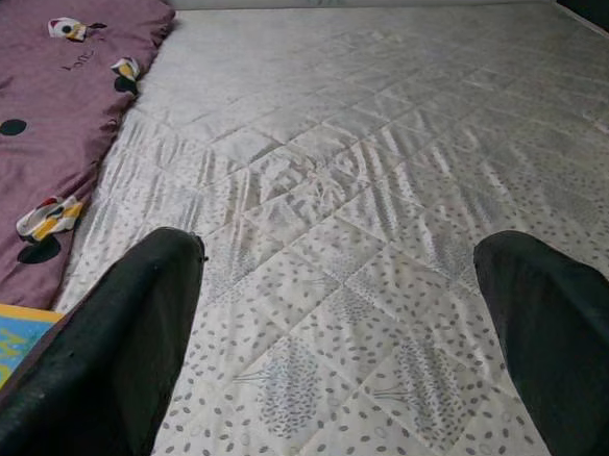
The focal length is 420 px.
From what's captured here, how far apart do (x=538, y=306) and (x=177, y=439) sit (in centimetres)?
39.9

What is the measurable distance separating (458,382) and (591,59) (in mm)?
966

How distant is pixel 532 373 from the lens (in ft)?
0.271

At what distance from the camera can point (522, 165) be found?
70.5cm

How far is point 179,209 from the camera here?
62.6 centimetres

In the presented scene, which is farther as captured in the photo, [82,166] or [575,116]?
[575,116]

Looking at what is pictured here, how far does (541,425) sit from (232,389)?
38.9 centimetres

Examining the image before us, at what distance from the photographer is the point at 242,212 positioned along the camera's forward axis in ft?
2.034

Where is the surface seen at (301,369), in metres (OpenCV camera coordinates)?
(-0.003, 0.146, 0.444)

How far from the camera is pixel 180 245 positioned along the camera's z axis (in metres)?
0.085

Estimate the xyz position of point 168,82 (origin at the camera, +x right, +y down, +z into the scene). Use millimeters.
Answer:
(-298, -319, 926)

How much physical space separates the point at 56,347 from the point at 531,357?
82mm

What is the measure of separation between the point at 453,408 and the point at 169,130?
64.8 cm

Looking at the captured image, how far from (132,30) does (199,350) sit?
3.002 ft

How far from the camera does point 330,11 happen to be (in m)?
1.264

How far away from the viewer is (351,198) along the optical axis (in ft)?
2.103

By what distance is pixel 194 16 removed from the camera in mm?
1235

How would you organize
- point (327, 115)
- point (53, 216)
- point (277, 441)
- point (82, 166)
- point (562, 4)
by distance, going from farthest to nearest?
point (562, 4)
point (327, 115)
point (82, 166)
point (53, 216)
point (277, 441)

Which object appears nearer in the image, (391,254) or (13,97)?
(391,254)

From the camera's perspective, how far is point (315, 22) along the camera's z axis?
1205 mm

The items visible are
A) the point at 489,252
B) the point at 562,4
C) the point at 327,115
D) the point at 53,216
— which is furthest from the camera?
the point at 562,4

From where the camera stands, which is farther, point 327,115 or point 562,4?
point 562,4

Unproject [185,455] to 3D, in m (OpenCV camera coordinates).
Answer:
(-0.107, 0.204, 0.387)
